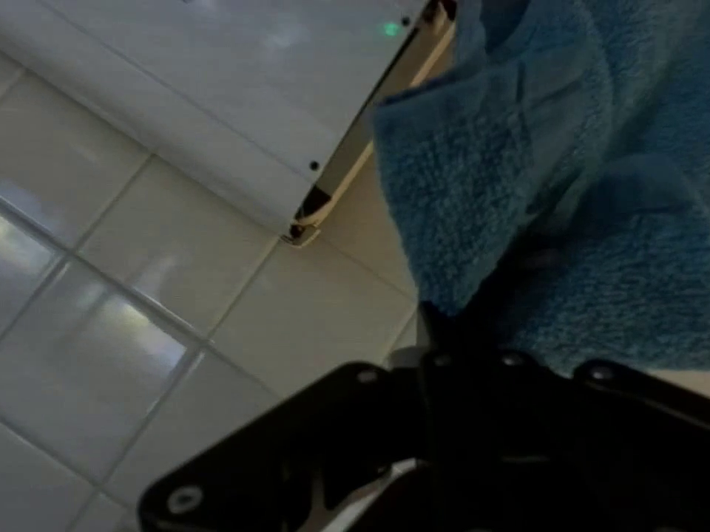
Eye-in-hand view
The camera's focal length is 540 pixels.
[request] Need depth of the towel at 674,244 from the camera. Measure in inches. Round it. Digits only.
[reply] 6
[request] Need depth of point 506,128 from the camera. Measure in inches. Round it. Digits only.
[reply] 6
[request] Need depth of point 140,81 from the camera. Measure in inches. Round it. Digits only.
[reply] 13
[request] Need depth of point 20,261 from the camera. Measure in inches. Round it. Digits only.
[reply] 14
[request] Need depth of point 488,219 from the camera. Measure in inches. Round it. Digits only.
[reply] 6
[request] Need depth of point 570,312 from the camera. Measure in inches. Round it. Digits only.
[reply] 6
